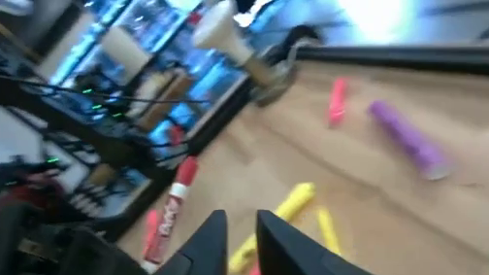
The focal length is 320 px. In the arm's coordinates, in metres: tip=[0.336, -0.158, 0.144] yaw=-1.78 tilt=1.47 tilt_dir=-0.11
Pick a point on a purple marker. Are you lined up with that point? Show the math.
Purple marker: at (426, 154)
Where the gripper would land if lowered vertically: below the image
Gap right in the image ~ 0.079 m
Gap up in the image ~ 0.129 m
Image right, in the arm's axes = (cos(yaw), sin(yaw)) = (cos(-1.78), sin(-1.78)) = (-0.208, -0.978)
Image up, in the arm's axes = (-sin(yaw), cos(yaw)) = (0.978, -0.208)
Move = gap right * image right + gap up * image up = 0.079 * (-0.208, -0.978) + 0.129 * (0.978, -0.208) = (0.110, -0.104) m
Goal = tip + move = (0.336, -0.158) + (0.110, -0.104) = (0.446, -0.262) m
Distance to move = sqrt(0.110**2 + (-0.104)**2) = 0.151 m
Lined up (within 0.02 m)? 0.151 >= 0.02, so no
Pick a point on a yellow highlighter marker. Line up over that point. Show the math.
Yellow highlighter marker: at (301, 194)
Where the gripper would land if lowered vertically: below the image
Gap right in the image ~ -0.024 m
Gap up in the image ~ 0.187 m
Image right, in the arm's axes = (cos(yaw), sin(yaw)) = (cos(-1.78), sin(-1.78)) = (-0.208, -0.978)
Image up, in the arm's axes = (-sin(yaw), cos(yaw)) = (0.978, -0.208)
Move = gap right * image right + gap up * image up = -0.024 * (-0.208, -0.978) + 0.187 * (0.978, -0.208) = (0.188, -0.015) m
Goal = tip + move = (0.336, -0.158) + (0.188, -0.015) = (0.524, -0.173) m
Distance to move = sqrt(0.188**2 + (-0.015)**2) = 0.189 m
Already lined up (within 0.02 m)? 0.189 >= 0.02, so no
